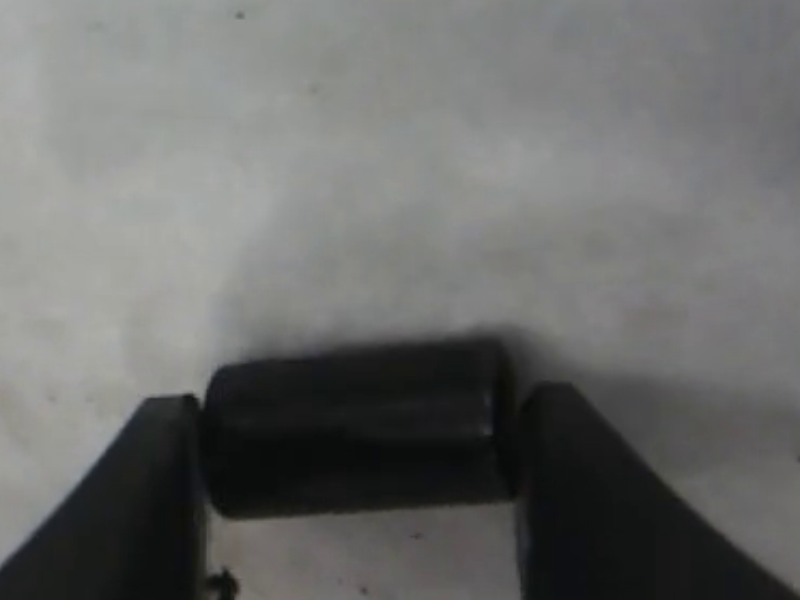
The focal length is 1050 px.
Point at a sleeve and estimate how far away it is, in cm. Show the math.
Pixel: (358, 439)
Opposite edges: (352, 350), (363, 511)
Span in pixels = √((363 − 352)² + (511 − 350)²) = 161 px
True span ≈ 1.7 cm
Distance from the camera = focal length × true span / span in pixels = 1050 × 1.7 / 161 = 11.1 cm
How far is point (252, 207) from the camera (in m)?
0.120
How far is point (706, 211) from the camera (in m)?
0.112
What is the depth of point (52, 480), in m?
0.136
